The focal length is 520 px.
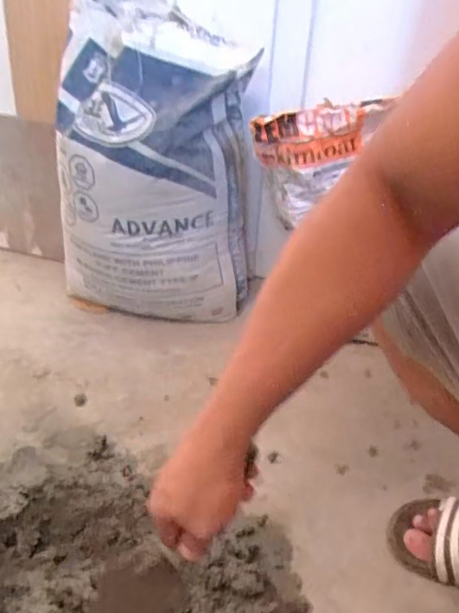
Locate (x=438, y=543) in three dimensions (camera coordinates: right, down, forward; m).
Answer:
(0.254, 0.288, 0.635)

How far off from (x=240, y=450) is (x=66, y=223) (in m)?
0.712

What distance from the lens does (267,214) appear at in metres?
1.021

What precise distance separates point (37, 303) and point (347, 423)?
2.221 ft

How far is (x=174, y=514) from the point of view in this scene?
421 millimetres

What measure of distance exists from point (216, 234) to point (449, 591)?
0.629 meters

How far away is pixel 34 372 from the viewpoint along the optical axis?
0.927m

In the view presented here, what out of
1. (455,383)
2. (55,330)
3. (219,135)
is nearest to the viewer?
(455,383)

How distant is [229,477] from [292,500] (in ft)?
1.184

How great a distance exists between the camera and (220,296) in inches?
37.97

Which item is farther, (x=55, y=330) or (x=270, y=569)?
(x=55, y=330)

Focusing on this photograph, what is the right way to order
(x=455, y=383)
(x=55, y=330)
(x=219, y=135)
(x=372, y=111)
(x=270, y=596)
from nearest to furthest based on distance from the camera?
(x=455, y=383), (x=270, y=596), (x=372, y=111), (x=219, y=135), (x=55, y=330)

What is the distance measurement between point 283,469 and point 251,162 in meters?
0.529

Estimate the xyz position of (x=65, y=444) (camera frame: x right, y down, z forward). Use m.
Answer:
(-0.252, 0.212, 0.799)

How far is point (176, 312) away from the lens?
1004mm

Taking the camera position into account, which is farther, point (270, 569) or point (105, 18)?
point (105, 18)

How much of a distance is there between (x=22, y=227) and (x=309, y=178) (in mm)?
729

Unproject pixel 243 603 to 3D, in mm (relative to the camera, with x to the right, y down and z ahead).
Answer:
(15, 318, 559)

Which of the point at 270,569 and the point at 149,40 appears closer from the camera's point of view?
the point at 270,569

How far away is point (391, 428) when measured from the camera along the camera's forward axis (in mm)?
842

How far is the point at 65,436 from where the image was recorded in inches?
31.82

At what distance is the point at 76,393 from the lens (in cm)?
87.5

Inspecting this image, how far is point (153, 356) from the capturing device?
94.9 cm
